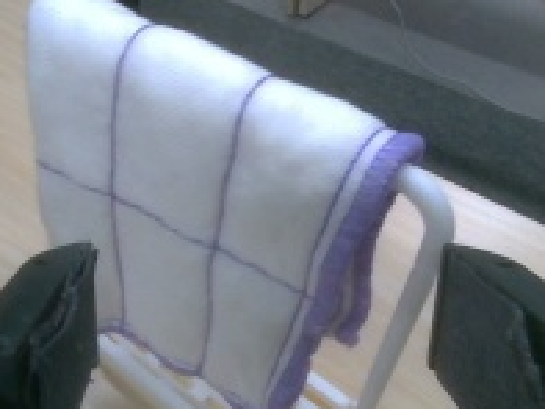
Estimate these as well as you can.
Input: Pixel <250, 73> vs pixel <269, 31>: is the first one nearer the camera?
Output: yes
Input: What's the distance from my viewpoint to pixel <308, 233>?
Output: 17.3 centimetres.
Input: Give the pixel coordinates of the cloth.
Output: <178, 214>
